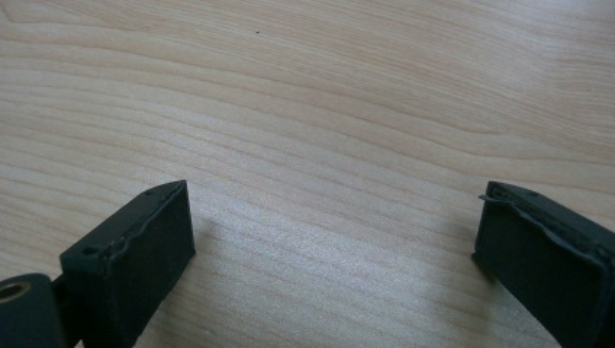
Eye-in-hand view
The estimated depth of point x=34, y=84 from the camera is 13 centimeters.
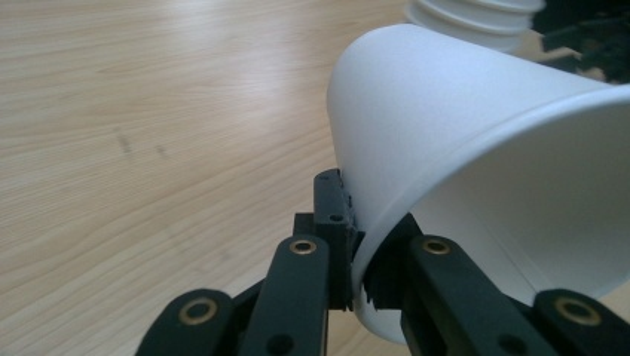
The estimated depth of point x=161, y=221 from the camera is 20 centimeters.
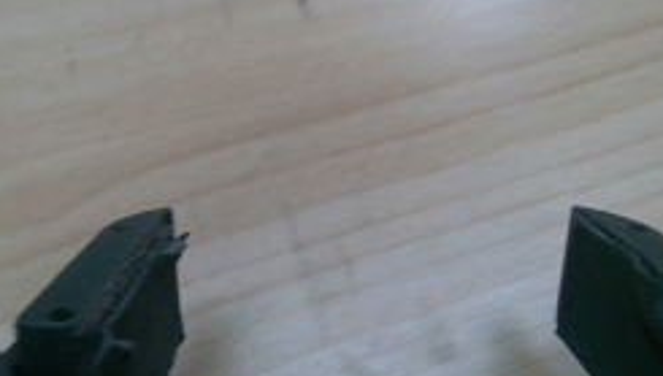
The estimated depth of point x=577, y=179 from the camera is 14 centimeters.
